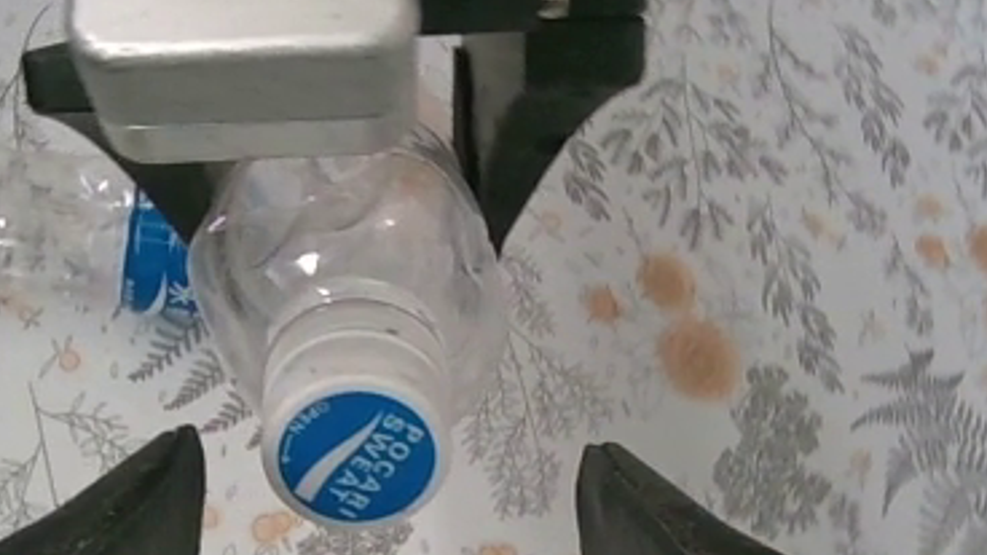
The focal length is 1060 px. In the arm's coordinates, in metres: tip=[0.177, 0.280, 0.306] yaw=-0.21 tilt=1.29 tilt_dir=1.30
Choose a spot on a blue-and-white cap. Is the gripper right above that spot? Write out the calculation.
Blue-and-white cap: pixel (352, 451)
Where the gripper would land: (368, 492)
Error right in the image ≈ -0.003 m
Error up in the image ≈ 0.005 m
Image right, in the arm's axes = (cos(yaw), sin(yaw)) = (cos(-0.21), sin(-0.21)) = (0.978, -0.208)
Image up, in the arm's axes = (-sin(yaw), cos(yaw)) = (0.208, 0.978)
Move = error right · image right + error up · image up = -0.003 · (0.978, -0.208) + 0.005 · (0.208, 0.978) = (-0.002, 0.006) m
Goal = tip + move = (0.177, 0.280) + (-0.002, 0.006) = (0.175, 0.286) m
Distance to move = √((-0.002)² + 0.006²) = 0.006 m
Lined up (within 0.02 m)? 0.006 < 0.02, so yes
